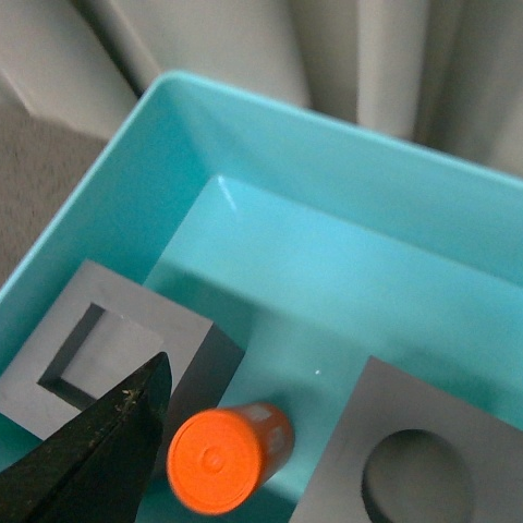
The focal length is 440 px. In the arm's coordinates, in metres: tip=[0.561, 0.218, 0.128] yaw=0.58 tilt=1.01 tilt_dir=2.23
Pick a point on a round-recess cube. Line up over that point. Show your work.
Round-recess cube: at (391, 410)
Going straight down, the gripper lands at: (346, 428)
Gap right in the image ≈ 0.022 m
Gap up in the image ≈ 0.007 m
Image right, in the arm's axes = (cos(yaw), sin(yaw)) = (cos(0.58), sin(0.58)) = (0.836, 0.548)
Image up, in the arm's axes = (-sin(yaw), cos(yaw)) = (-0.548, 0.836)
Move = gap right × image right + gap up × image up = 0.022 × (0.836, 0.548) + 0.007 × (-0.548, 0.836) = (0.015, 0.018) m
Goal = tip + move = (0.561, 0.218) + (0.015, 0.018) = (0.576, 0.236) m
Distance to move = √(0.015² + 0.018²) = 0.023 m
Lined up before moving (within 0.02 m)? 0.023 ≥ 0.02, so no
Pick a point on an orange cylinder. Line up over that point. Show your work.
Orange cylinder: at (216, 463)
Going straight down, the gripper lands at: (346, 428)
Gap right in the image ≈ -0.060 m
Gap up in the image ≈ -0.017 m
Image right, in the arm's axes = (cos(yaw), sin(yaw)) = (cos(0.58), sin(0.58)) = (0.836, 0.548)
Image up, in the arm's axes = (-sin(yaw), cos(yaw)) = (-0.548, 0.836)
Move = gap right × image right + gap up × image up = -0.060 × (0.836, 0.548) + (-0.017) × (-0.548, 0.836) = (-0.041, -0.047) m
Goal = tip + move = (0.561, 0.218) + (-0.041, -0.047) = (0.520, 0.171) m
Distance to move = √((-0.041)² + (-0.047)²) = 0.062 m
Lined up before moving (within 0.02 m)? 0.062 ≥ 0.02, so no
